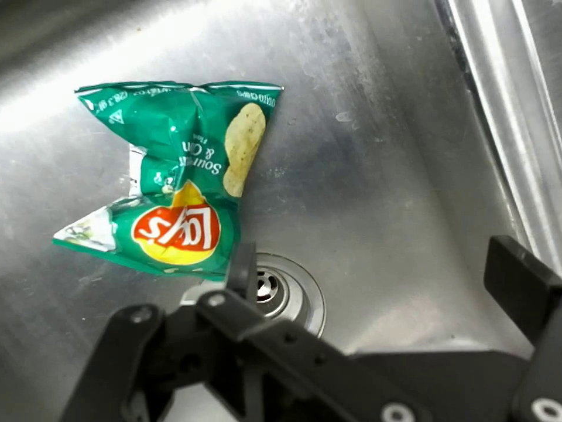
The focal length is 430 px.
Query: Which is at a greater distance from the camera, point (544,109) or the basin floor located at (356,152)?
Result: The basin floor located at (356,152)
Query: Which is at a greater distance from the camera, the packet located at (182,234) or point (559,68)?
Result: The packet located at (182,234)
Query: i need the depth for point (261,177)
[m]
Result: Roughly 0.329 m
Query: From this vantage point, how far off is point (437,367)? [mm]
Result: Roughly 88 mm
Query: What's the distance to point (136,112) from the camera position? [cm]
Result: Roughly 25.2 cm
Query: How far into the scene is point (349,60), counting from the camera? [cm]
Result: Roughly 30.2 cm
